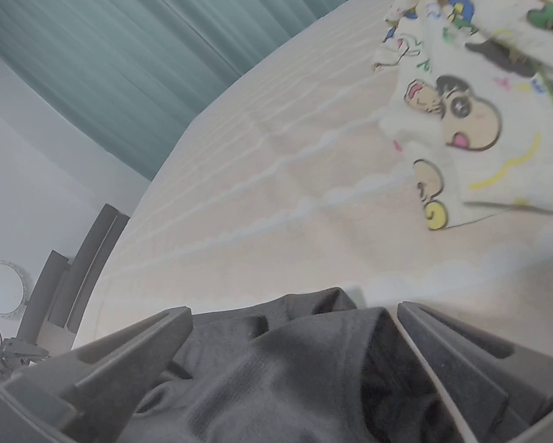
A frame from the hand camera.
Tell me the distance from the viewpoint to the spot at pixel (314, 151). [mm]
Roughly 216 millimetres.
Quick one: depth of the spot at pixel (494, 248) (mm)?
It's about 79 millimetres away.
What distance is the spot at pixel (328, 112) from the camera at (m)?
Depth: 0.238 metres.
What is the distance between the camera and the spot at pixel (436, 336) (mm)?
Somewhere near 63 millimetres.
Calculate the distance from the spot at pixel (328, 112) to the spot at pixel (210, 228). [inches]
approx 7.9 inches
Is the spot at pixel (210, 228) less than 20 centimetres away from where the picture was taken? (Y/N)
N
